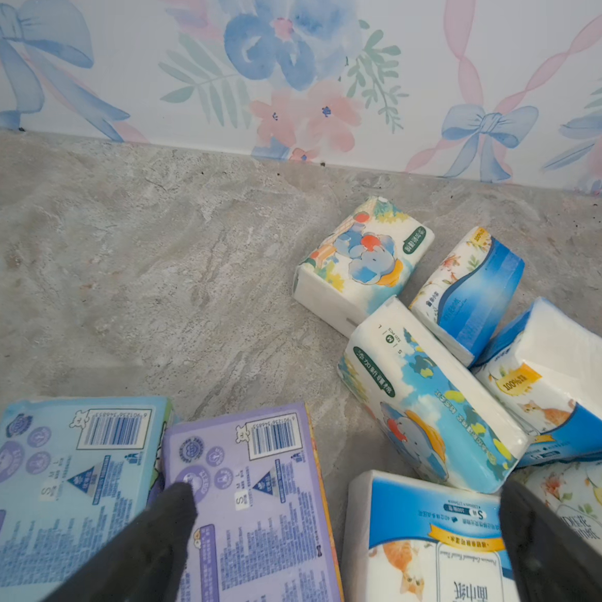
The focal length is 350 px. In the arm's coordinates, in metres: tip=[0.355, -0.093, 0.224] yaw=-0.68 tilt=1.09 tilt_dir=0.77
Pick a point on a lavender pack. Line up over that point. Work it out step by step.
Lavender pack: pixel (250, 492)
Spot straight below the gripper: (295, 528)
Error right in the picture ≈ -0.030 m
Error up in the picture ≈ 0.018 m
Picture right, in the arm's axes = (cos(yaw), sin(yaw)) = (cos(-0.68), sin(-0.68)) = (0.778, -0.629)
Picture up, in the arm's axes = (-sin(yaw), cos(yaw)) = (0.629, 0.778)
Move = error right · picture right + error up · picture up = -0.030 · (0.778, -0.629) + 0.018 · (0.629, 0.778) = (-0.012, 0.033) m
New position = tip + move = (0.355, -0.093) + (-0.012, 0.033) = (0.343, -0.060) m
Distance to move = √((-0.012)² + 0.033²) = 0.035 m
Lined up to begin with (within 0.02 m)? 0.035 ≥ 0.02, so no
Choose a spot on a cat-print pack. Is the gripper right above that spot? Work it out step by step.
Cat-print pack: pixel (428, 541)
Spot straight below the gripper: (295, 528)
Error right in the picture ≈ 0.084 m
Error up in the picture ≈ -0.007 m
Picture right, in the arm's axes = (cos(yaw), sin(yaw)) = (cos(-0.68), sin(-0.68)) = (0.778, -0.629)
Picture up, in the arm's axes = (-sin(yaw), cos(yaw)) = (0.629, 0.778)
Move = error right · picture right + error up · picture up = 0.084 · (0.778, -0.629) + (-0.007) · (0.629, 0.778) = (0.061, -0.058) m
New position = tip + move = (0.355, -0.093) + (0.061, -0.058) = (0.416, -0.151) m
Distance to move = √(0.061² + (-0.058)²) = 0.084 m
Lined up (within 0.02 m)? 0.084 ≥ 0.02, so no
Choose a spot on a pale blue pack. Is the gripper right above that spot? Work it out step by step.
Pale blue pack: pixel (57, 482)
Spot straight below the gripper: (295, 528)
Error right in the picture ≈ -0.140 m
Error up in the picture ≈ 0.019 m
Picture right, in the arm's axes = (cos(yaw), sin(yaw)) = (cos(-0.68), sin(-0.68)) = (0.778, -0.629)
Picture up, in the arm's axes = (-sin(yaw), cos(yaw)) = (0.629, 0.778)
Move = error right · picture right + error up · picture up = -0.140 · (0.778, -0.629) + 0.019 · (0.629, 0.778) = (-0.097, 0.103) m
New position = tip + move = (0.355, -0.093) + (-0.097, 0.103) = (0.258, 0.010) m
Distance to move = √((-0.097)² + 0.103²) = 0.141 m
Lined up (within 0.02 m)? 0.141 ≥ 0.02, so no
